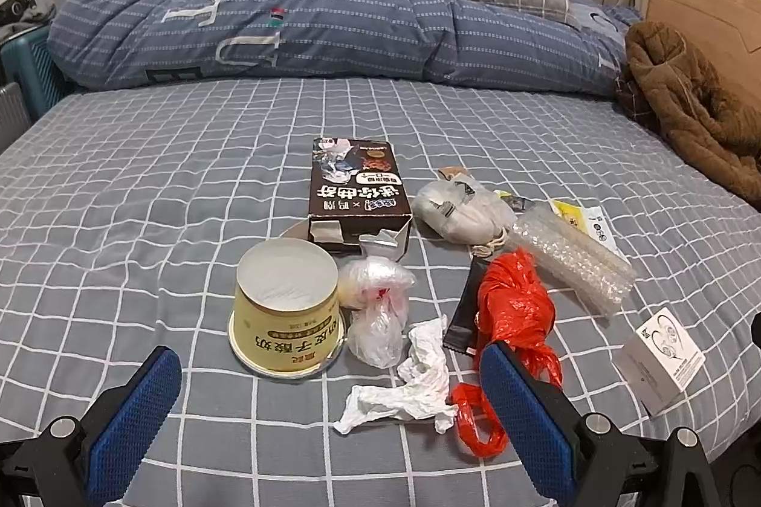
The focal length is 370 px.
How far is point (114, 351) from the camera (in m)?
0.261
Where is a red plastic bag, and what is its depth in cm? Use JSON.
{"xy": [518, 314], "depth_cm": 22.2}
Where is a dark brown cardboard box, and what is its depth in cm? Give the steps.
Location: (356, 194)
Endpoints: (309, 193), (407, 198)
Span in pixels = √((407 - 309)² + (198 - 193)²) = 98 px
True span ≈ 9.0 cm
Distance = focal length × true span / span in pixels = 370 × 9.0 / 98 = 34.0 cm
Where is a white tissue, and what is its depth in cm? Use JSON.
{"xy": [420, 399], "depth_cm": 21.0}
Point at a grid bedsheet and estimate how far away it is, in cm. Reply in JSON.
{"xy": [115, 221], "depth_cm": 38.3}
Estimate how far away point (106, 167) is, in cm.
49.8
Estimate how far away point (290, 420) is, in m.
0.223
